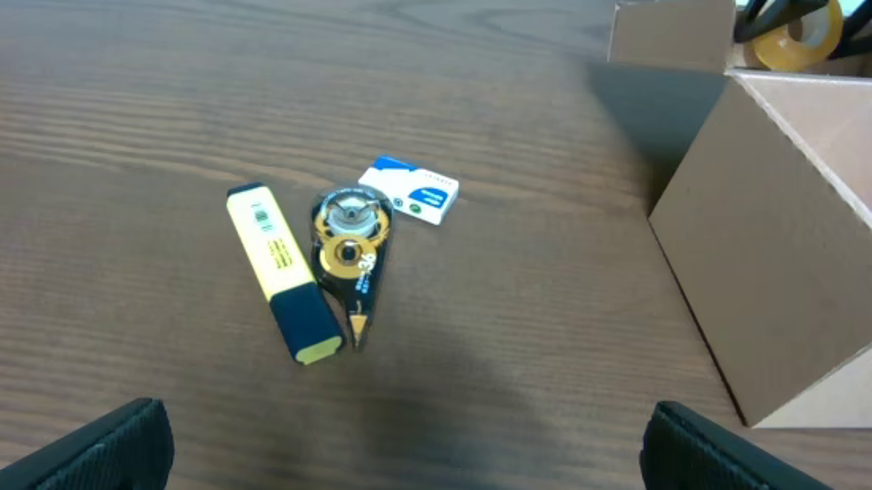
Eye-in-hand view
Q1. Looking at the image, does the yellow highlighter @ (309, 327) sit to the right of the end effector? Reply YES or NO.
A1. NO.

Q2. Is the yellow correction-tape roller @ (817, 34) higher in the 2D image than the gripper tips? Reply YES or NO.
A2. YES.

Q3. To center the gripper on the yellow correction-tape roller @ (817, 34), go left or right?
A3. Right!

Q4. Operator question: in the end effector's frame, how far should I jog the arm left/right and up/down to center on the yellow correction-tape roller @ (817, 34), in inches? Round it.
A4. You'd move 9 inches right and 2 inches up.

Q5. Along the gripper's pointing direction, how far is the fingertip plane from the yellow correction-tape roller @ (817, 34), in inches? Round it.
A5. Close to 10 inches.

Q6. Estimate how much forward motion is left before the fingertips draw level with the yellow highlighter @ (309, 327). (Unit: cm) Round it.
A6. 12 centimeters more.

